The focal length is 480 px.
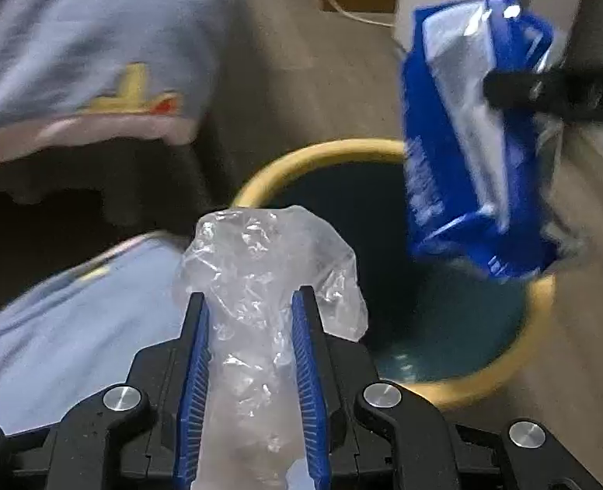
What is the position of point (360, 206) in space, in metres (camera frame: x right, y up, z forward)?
(0.059, 0.037, 0.469)

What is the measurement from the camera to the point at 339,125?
919mm

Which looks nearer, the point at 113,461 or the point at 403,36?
the point at 113,461

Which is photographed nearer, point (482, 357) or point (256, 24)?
point (482, 357)

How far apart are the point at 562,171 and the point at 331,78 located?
0.56 m

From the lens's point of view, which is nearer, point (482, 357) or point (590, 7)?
point (482, 357)

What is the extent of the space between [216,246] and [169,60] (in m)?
0.23

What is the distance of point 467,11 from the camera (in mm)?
204

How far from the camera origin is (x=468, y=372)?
0.46 meters

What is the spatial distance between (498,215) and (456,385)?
125mm

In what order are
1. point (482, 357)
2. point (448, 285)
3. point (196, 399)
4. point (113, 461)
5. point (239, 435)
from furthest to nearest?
point (448, 285) > point (482, 357) > point (239, 435) > point (196, 399) > point (113, 461)

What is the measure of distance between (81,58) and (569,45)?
97.5 cm

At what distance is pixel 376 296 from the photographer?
54.3cm

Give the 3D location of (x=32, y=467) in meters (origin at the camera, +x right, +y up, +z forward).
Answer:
(-0.044, -0.039, 0.066)

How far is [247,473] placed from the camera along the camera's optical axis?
13.1 cm

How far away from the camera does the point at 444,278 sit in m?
0.49

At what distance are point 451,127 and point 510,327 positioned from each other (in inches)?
8.29

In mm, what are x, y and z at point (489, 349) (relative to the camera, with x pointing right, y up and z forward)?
(174, -99, 411)

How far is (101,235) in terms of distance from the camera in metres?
0.67

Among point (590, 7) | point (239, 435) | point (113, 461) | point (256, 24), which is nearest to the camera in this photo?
point (113, 461)

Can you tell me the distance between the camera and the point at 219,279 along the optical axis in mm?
139

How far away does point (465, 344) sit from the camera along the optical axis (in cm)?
47.2

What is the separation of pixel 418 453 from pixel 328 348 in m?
0.03
